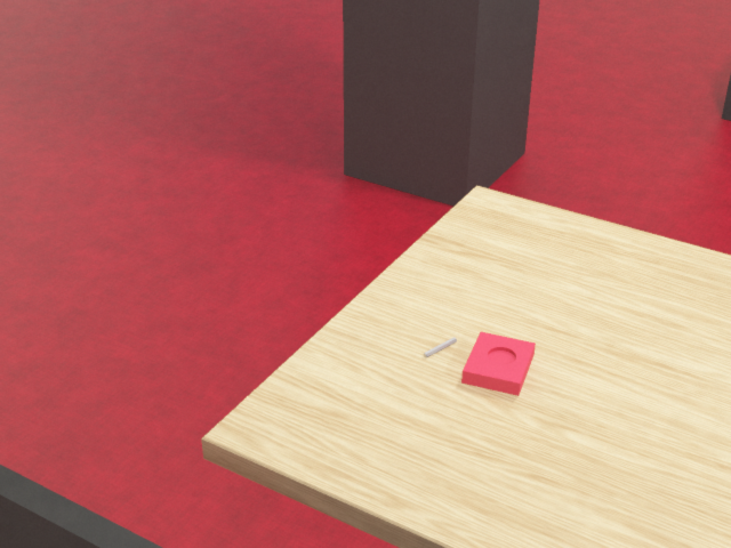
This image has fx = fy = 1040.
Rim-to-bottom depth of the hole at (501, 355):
0.5 cm
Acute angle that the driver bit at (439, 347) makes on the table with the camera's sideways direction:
40 deg
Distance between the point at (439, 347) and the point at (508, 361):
7.9 cm
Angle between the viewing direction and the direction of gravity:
57 deg
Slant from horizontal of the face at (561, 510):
0 deg
